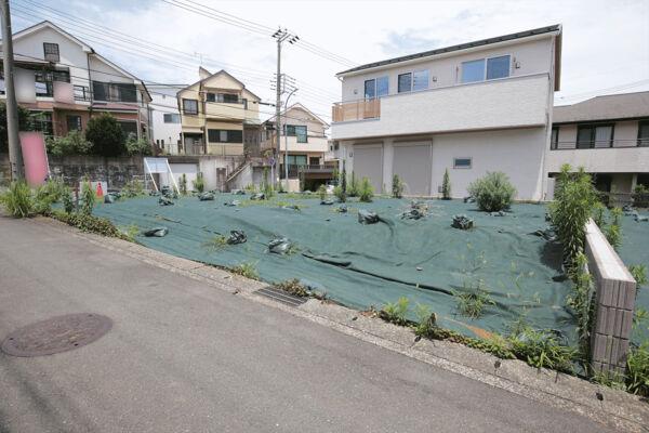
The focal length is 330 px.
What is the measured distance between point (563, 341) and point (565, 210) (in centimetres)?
194

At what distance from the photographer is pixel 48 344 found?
2689mm

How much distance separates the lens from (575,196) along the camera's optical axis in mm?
3867

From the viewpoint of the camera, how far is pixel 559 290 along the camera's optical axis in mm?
3650

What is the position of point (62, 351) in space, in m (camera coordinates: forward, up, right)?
(2.59, -1.05, -2.05)

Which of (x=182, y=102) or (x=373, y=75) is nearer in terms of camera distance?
(x=373, y=75)

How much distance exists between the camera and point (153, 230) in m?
6.54

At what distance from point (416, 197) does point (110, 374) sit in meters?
11.7

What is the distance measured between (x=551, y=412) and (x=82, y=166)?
24966 mm

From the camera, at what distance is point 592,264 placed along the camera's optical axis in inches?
113

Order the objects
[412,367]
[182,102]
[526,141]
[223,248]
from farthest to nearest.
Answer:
[182,102]
[526,141]
[223,248]
[412,367]

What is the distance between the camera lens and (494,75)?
41.0 feet

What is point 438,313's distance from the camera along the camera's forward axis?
333 cm

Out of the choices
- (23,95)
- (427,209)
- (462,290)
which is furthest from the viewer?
(23,95)

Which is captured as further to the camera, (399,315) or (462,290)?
(462,290)

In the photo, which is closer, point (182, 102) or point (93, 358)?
point (93, 358)

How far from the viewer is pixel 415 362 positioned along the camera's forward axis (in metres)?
2.49

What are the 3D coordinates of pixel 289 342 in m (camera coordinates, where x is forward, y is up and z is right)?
(2.76, -1.05, -0.29)

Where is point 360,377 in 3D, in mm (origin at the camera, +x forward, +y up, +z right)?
(2309, -1119, 252)

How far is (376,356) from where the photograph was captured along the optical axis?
2559mm

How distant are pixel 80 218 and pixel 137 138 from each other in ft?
63.7

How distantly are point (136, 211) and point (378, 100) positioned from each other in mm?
10416

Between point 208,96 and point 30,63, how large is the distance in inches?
474
